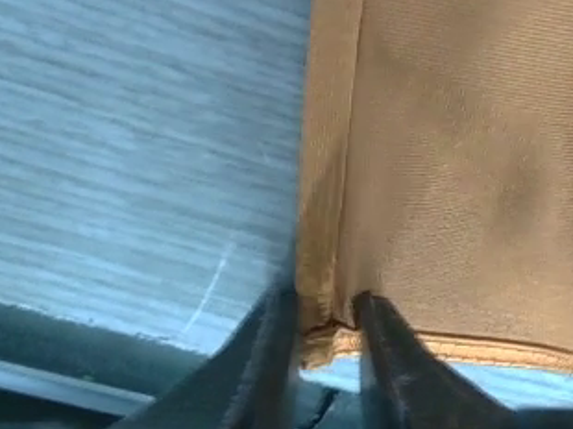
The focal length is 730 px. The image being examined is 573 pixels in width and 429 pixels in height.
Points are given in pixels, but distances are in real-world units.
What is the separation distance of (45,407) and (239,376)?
99 mm

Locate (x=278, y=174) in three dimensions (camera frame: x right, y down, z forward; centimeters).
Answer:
(-0.1, -0.7, 13.4)

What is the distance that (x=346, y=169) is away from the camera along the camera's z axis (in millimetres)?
134

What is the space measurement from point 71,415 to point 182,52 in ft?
0.338

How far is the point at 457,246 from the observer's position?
0.144m

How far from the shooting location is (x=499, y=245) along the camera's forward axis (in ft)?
0.471

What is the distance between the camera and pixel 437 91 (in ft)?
0.410

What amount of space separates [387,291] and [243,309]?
3.1 cm

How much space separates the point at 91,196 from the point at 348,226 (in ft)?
0.160

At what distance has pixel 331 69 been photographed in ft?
0.401

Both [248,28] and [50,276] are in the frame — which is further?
[50,276]

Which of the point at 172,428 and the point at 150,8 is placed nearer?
the point at 172,428

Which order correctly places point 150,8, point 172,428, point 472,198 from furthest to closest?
point 472,198 > point 150,8 > point 172,428

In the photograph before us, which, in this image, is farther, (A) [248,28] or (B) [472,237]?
(B) [472,237]

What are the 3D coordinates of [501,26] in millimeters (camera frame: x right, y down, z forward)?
(35, -31, 116)

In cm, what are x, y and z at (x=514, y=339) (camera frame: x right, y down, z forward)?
(5.1, 2.8, 15.9)

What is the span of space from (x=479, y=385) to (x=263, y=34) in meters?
0.101

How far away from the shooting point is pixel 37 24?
0.119 meters

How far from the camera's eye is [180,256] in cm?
14.6

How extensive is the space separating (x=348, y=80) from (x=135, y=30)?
1.41 inches

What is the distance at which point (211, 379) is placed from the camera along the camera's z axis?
0.099m

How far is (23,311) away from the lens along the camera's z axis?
158 millimetres

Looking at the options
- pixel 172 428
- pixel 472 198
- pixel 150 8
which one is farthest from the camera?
pixel 472 198
